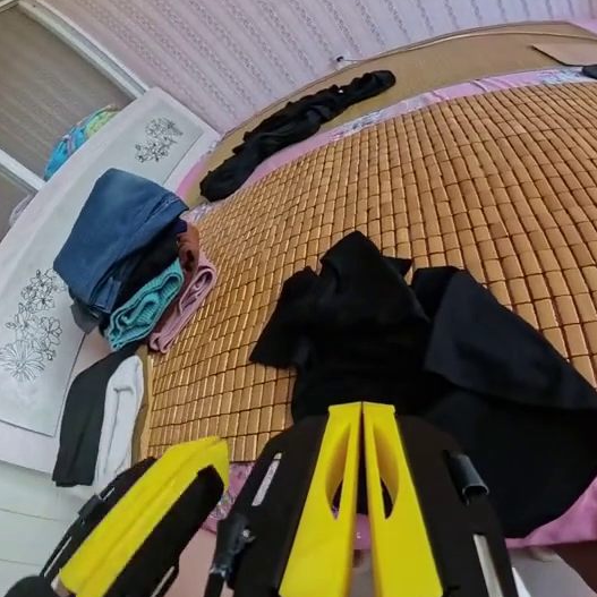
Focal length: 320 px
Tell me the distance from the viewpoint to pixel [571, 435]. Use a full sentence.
From where the picture was taken, pixel [571, 435] is about 21.2 centimeters away.
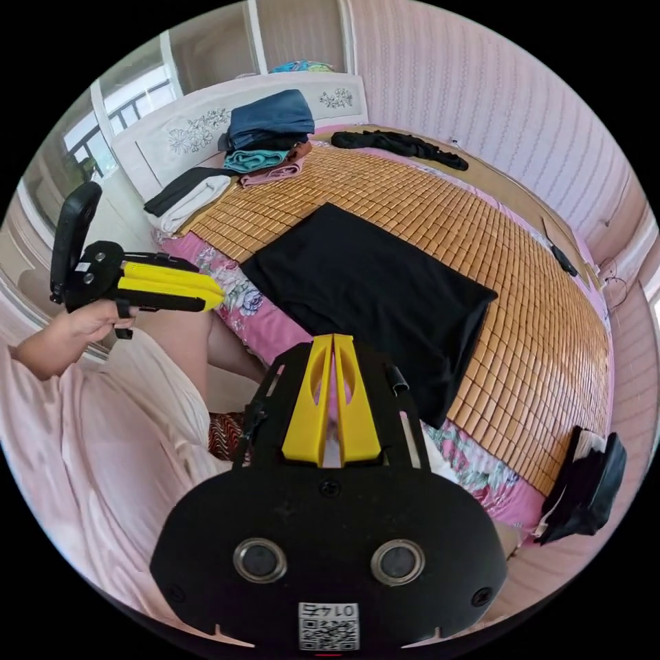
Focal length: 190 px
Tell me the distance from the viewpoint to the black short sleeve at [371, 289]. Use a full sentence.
From where the picture was taken, the black short sleeve at [371, 289] is about 37.0 centimeters away.
